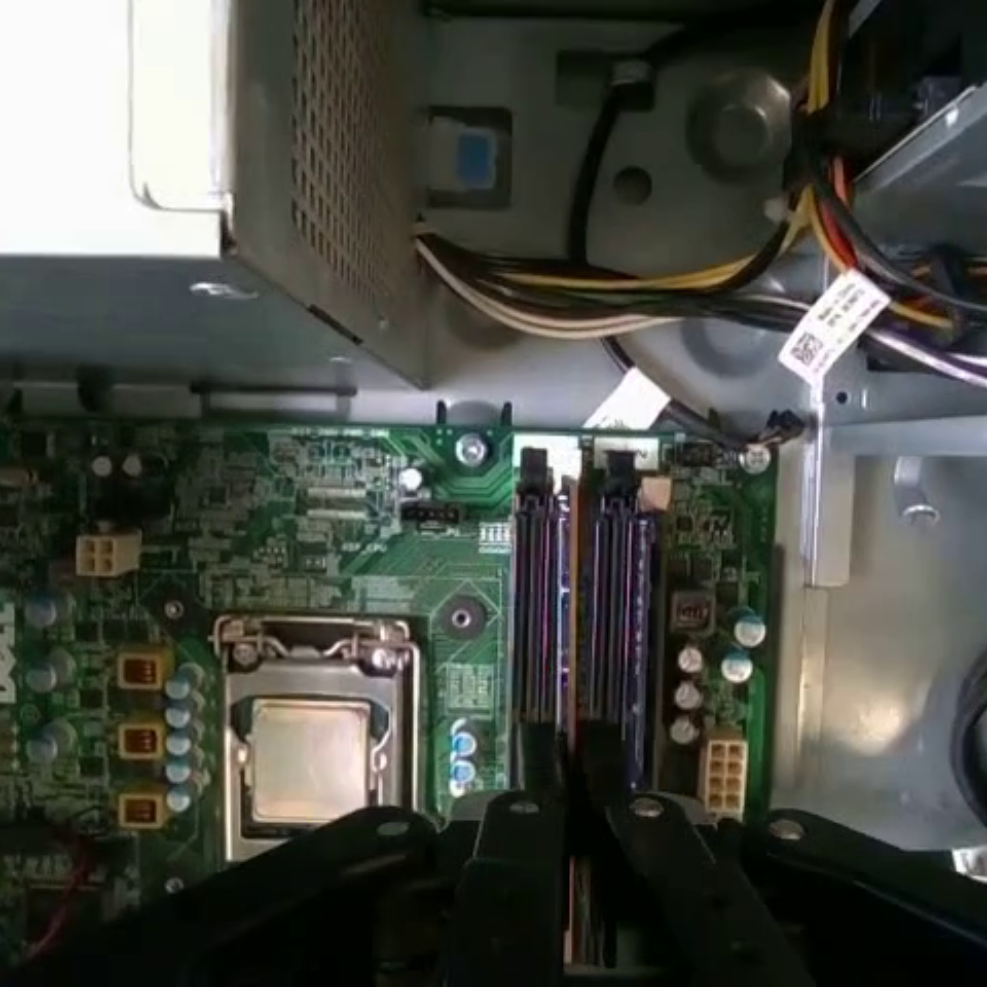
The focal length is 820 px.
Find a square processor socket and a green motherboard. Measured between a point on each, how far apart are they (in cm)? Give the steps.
Square processor socket: at (309, 761), depth ≈ 20.9 cm
Green motherboard: at (103, 615), depth ≈ 21.2 cm
Difference in the image plane ≈ 6.6 cm
Depth difference = 21.2 - 20.9 = 0.3 cm
Straight-line distance = √(difference in the image plane² + depth difference²) = √(6.6² + 0.3²) = 6.6 cm
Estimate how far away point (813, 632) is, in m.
0.226
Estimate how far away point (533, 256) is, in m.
0.213
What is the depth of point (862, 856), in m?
0.099
